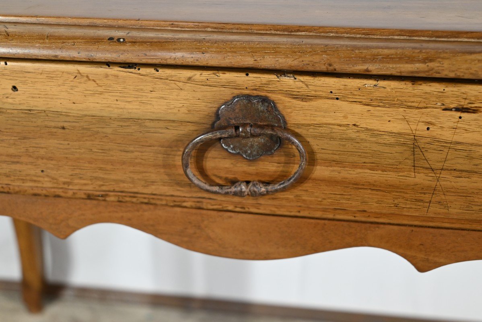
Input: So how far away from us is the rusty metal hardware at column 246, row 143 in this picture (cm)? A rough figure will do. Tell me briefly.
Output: 49 centimetres from the camera.
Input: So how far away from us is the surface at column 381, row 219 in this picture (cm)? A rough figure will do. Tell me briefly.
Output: 52 centimetres from the camera.
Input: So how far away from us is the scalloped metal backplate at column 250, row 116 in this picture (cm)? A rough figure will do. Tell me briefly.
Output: 48 centimetres from the camera.
